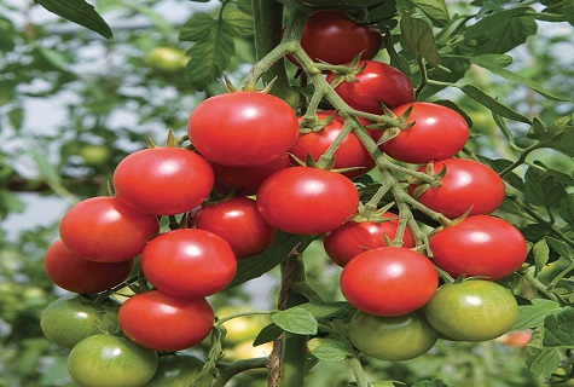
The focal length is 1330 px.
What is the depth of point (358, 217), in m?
0.546
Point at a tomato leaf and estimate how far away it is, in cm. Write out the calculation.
Location: (296, 321)
Edge pixels: (271, 316), (318, 327)
Size in the image = √((318 − 271)² + (327 − 316)²) = 48 px
True size ≈ 1.9 cm
Distance = focal length × true size / size in the image = 1330 × 1.9 / 48 = 52.6 cm
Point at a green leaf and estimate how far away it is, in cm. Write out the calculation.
Location: (493, 103)
Edge pixels: (459, 86), (531, 122)
Size in the image = √((531 − 459)² + (122 − 86)²) = 80 px
True size ≈ 3.5 cm
Distance = focal length × true size / size in the image = 1330 × 3.5 / 80 = 58.2 cm
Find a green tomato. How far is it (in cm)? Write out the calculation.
Location: (473, 310)
Edge pixels: (424, 311), (517, 310)
Size in the image = √((517 − 424)² + (311 − 310)²) = 93 px
True size ≈ 3.7 cm
Distance = focal length × true size / size in the image = 1330 × 3.7 / 93 = 52.9 cm
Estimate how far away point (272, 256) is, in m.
0.619
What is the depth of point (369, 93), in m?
0.571
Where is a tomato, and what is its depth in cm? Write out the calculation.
Location: (243, 128)
Edge pixels: (187, 130), (297, 127)
Size in the image = √((297 − 187)² + (130 − 127)²) = 110 px
True size ≈ 4.4 cm
Distance = focal length × true size / size in the image = 1330 × 4.4 / 110 = 53.2 cm
